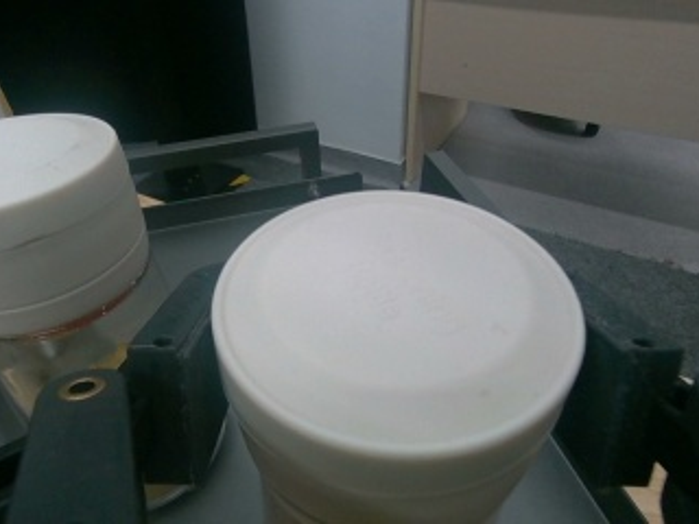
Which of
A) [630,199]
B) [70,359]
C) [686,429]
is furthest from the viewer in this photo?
[630,199]

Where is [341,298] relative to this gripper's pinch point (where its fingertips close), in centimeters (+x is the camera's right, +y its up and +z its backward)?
(-0.7, 0.1, 4.0)

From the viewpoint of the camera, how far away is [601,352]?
7.7cm

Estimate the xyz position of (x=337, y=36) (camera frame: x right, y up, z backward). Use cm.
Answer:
(-3.8, 69.1, -144.8)

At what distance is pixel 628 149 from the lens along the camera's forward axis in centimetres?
181.8

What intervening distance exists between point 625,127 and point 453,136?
0.803m

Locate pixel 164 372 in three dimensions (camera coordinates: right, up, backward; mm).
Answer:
(-29, -17, -73)

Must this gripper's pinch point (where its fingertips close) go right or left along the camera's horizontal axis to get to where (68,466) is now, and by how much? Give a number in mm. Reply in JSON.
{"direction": "left", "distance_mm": 38}

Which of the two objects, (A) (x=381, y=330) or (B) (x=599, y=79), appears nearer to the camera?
(A) (x=381, y=330)

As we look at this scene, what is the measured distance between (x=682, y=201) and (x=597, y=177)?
265mm

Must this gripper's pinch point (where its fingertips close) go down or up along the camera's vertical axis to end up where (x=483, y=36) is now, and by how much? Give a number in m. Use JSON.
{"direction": "up", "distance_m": 0.607}

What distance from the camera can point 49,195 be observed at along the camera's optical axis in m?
0.108

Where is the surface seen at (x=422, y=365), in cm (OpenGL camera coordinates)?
(1.0, -1.4, -6.4)

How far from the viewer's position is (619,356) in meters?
0.073

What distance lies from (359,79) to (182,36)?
1.775 feet

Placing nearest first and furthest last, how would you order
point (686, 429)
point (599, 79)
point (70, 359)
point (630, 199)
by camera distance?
point (686, 429) < point (70, 359) < point (599, 79) < point (630, 199)

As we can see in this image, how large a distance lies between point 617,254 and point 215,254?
1.445 metres

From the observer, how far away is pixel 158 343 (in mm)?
75

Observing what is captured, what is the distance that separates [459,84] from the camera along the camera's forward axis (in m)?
1.384

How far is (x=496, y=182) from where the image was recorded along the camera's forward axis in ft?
5.610

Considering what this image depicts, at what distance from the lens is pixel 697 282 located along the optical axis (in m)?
1.330

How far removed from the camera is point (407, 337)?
68 millimetres

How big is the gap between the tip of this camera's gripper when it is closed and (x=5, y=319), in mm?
96

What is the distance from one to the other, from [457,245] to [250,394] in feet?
0.142

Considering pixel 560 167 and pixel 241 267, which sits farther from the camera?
pixel 560 167

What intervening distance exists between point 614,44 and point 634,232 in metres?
0.603
